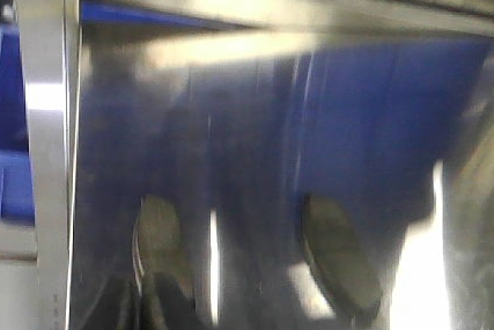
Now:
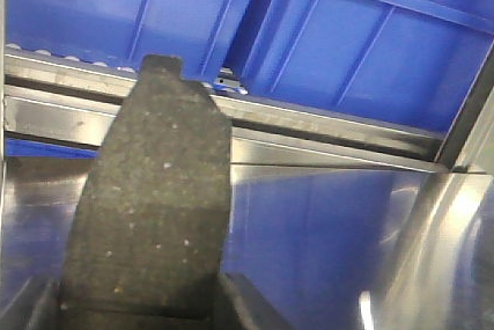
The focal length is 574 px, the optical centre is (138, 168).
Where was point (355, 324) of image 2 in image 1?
[426, 190]
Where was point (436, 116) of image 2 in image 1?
out of view
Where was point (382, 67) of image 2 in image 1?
out of view
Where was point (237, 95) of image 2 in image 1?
out of view
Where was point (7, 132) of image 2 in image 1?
out of view
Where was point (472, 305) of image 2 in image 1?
out of view
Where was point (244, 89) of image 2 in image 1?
out of view
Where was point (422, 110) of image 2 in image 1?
out of view
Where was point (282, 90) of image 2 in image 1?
out of view
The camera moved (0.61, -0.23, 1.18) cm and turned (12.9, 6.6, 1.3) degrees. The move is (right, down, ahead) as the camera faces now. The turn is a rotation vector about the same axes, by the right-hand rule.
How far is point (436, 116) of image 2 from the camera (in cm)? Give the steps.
Match in image 1: out of view, so can't triangulate
Estimated depth: about 80.2 cm
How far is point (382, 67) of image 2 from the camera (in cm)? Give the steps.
Match in image 1: out of view, so can't triangulate
Estimated depth: about 74.3 cm
